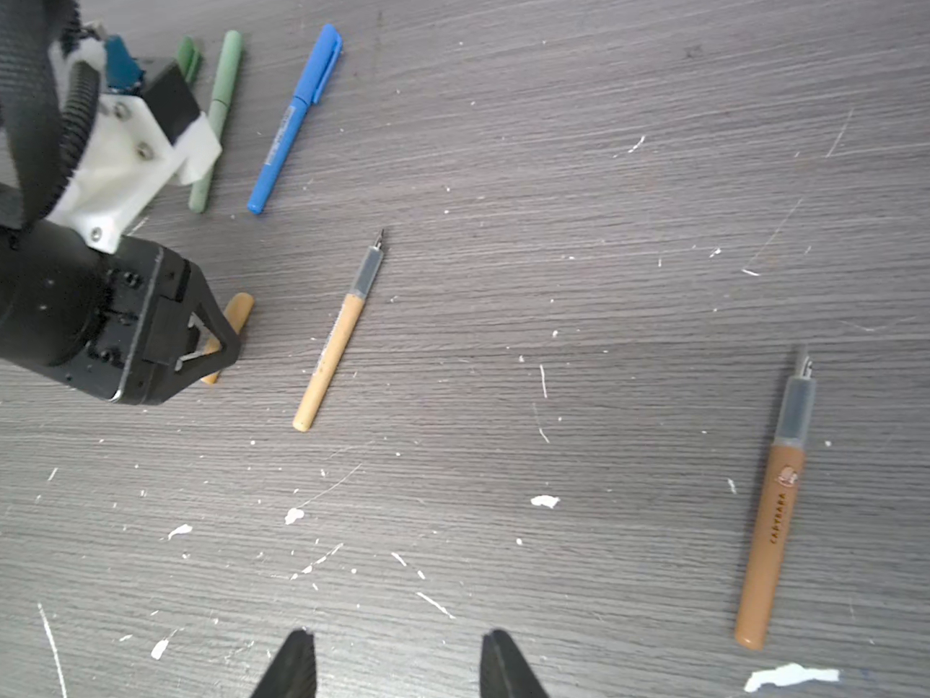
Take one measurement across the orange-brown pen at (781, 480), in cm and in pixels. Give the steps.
True size ≈ 12.0 cm
Edges: (748, 648), (806, 355)
Size in the image = sqrt((806 - 748)^2 + (648 - 355)^2) = 299 px
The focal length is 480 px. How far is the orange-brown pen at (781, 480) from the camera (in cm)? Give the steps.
Distance = focal length * true size / size in the image = 480 * 12.0 / 299 = 19.3 cm
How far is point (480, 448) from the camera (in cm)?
25.4
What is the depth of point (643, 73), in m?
0.280
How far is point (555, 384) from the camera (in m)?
0.251
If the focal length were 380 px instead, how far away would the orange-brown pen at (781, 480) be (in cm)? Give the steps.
Distance = focal length * true size / size in the image = 380 * 12.0 / 299 = 15.3 cm
